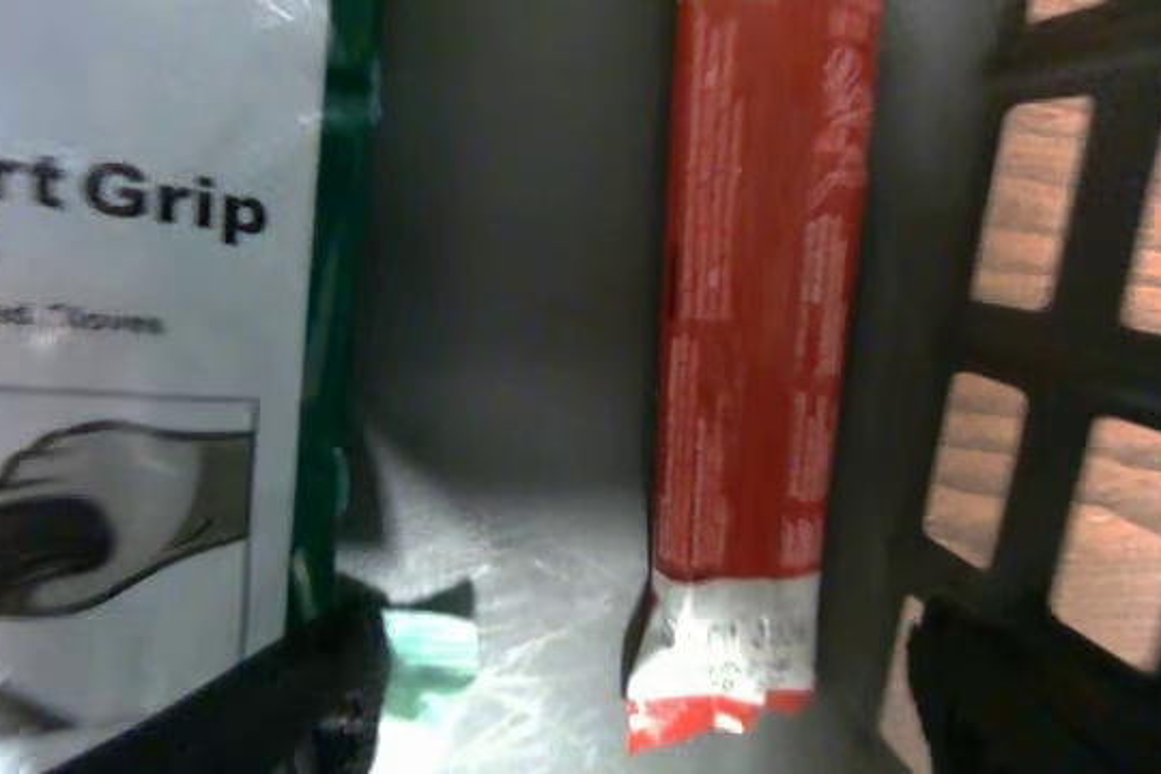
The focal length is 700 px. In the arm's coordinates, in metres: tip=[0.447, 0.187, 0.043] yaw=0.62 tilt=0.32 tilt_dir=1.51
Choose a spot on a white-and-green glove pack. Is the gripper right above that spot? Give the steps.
White-and-green glove pack: pixel (125, 323)
Where the gripper would land: (617, 582)
Error right in the picture: about -0.057 m
Error up in the picture: about 0.043 m
Picture right, in the arm's axes = (cos(yaw), sin(yaw)) = (cos(0.62), sin(0.62)) = (0.814, 0.581)
Picture up, in the arm's axes = (-sin(yaw), cos(yaw)) = (-0.581, 0.814)
Move = error right * picture right + error up * picture up = -0.057 * (0.814, 0.581) + 0.043 * (-0.581, 0.814) = (-0.071, 0.002) m
Target = tip + move = (0.447, 0.187) + (-0.071, 0.002) = (0.376, 0.189) m
Distance to move = sqrt((-0.071)^2 + 0.002^2) = 0.071 m
Lined up (within 0.02 m)? 0.071 >= 0.02, so no
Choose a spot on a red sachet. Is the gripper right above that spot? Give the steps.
Red sachet: pixel (751, 323)
Where the gripper would land: (617, 582)
Error right in the picture: about 0.017 m
Error up in the picture: about 0.042 m
Picture right, in the arm's axes = (cos(yaw), sin(yaw)) = (cos(0.62), sin(0.62)) = (0.814, 0.581)
Picture up, in the arm's axes = (-sin(yaw), cos(yaw)) = (-0.581, 0.814)
Move = error right * picture right + error up * picture up = 0.017 * (0.814, 0.581) + 0.042 * (-0.581, 0.814) = (-0.011, 0.044) m
Target = tip + move = (0.447, 0.187) + (-0.011, 0.044) = (0.436, 0.231) m
Distance to move = sqrt((-0.011)^2 + 0.044^2) = 0.045 m
Lined up (within 0.02 m)? 0.045 >= 0.02, so no
